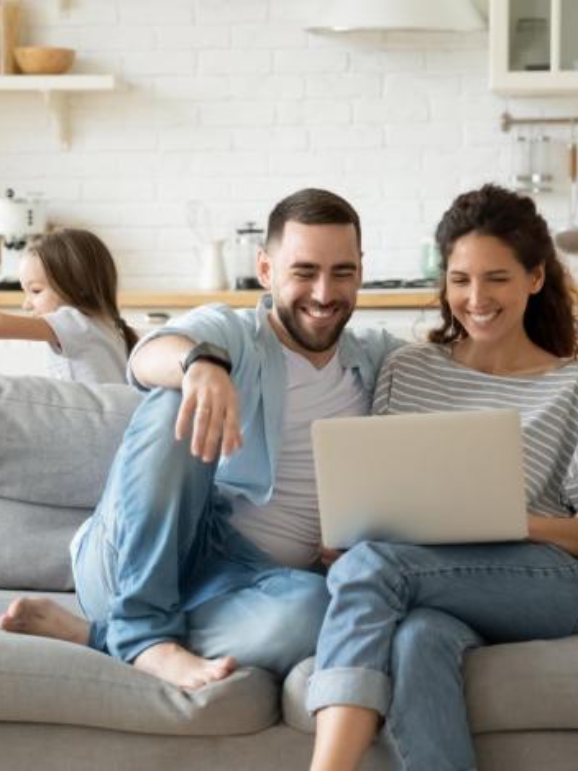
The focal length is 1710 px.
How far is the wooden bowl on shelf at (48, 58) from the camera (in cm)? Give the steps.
Opposite edges: (14, 60), (75, 60)
True size: about 20.9 cm
Size in the image = 75 - 14 = 61 px
Distance = focal length * true size / size in the image = 1710 * 20.9 / 61 = 585.9 cm
